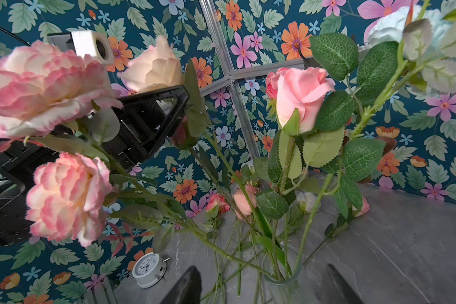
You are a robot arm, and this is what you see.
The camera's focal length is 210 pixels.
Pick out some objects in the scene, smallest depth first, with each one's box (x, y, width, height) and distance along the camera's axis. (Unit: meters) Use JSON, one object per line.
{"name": "pink rose", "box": [271, 67, 63, 66], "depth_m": 0.169}
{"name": "pink peony flower", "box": [420, 182, 29, 19], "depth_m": 0.576}
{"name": "white round clock", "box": [132, 253, 35, 35], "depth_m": 0.626}

